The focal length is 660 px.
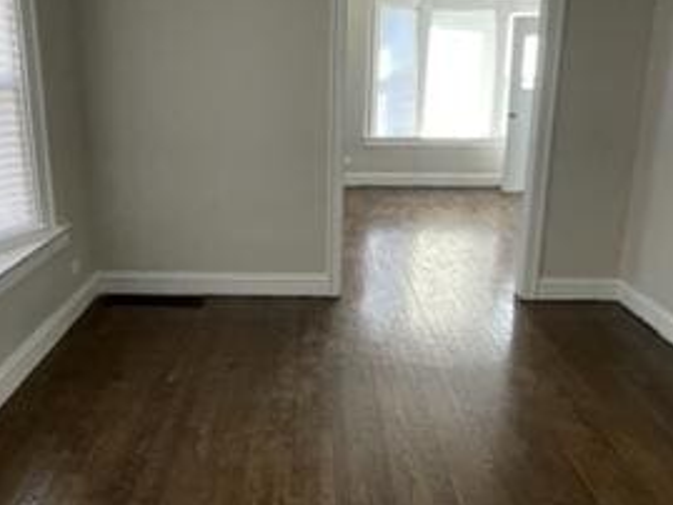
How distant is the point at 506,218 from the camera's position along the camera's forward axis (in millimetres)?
6455

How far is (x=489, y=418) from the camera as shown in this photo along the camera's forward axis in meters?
2.85

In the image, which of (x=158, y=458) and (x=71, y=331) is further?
(x=71, y=331)

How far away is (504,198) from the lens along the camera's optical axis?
7341 millimetres

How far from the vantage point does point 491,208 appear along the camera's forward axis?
6876 mm

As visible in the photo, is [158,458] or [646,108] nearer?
[158,458]

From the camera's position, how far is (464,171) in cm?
788

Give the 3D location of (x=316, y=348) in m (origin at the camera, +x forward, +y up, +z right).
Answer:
(3.49, -0.50, -0.11)

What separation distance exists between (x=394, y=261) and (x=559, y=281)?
51.3 inches

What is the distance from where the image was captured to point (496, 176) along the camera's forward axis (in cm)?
793

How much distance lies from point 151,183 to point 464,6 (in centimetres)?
495

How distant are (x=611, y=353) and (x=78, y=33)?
3404mm

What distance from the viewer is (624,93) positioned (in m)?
3.91

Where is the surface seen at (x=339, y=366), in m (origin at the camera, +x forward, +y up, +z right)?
(3.30, -0.55, 0.01)

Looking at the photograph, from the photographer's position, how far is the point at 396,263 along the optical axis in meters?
5.01

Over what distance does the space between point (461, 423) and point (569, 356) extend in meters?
0.97

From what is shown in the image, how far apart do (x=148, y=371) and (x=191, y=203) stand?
4.03 feet

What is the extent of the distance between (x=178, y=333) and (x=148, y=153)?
112 centimetres

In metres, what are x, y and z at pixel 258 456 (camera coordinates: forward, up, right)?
(2.55, -0.77, -0.30)

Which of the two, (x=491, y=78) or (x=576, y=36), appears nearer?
(x=576, y=36)

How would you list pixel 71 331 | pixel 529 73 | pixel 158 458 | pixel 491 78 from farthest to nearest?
pixel 491 78
pixel 529 73
pixel 71 331
pixel 158 458

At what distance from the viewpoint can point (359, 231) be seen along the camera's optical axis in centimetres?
591

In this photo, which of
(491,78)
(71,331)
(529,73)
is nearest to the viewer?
(71,331)
